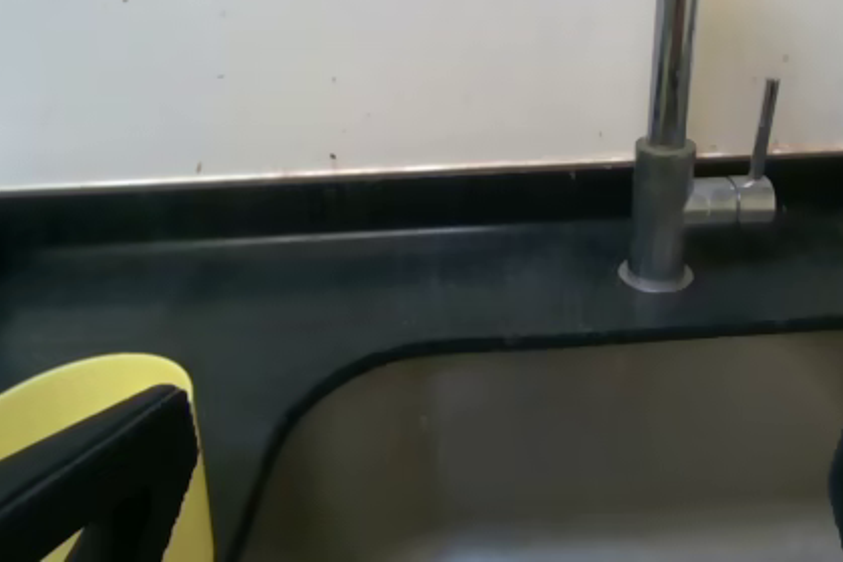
Assuming they are the same real size, which would fill less of this camera's frame, the faucet or the yellow cup? Format: JSON

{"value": "the faucet"}

Suppose the yellow cup gets bumped leftward in the photo. Does that move it toward the centre? Format: JSON

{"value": "no"}

If an ultrasonic sensor beside the lens pinged both, which echo would return last: the faucet or the yellow cup? Format: JSON

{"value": "the faucet"}

Going straight to the faucet from the yellow cup, does the wrist move toward the image's right or left side? Format: JSON

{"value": "right"}

Dragging the faucet to the right in the image: toward the centre or away from the centre? Format: JSON

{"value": "away from the centre"}

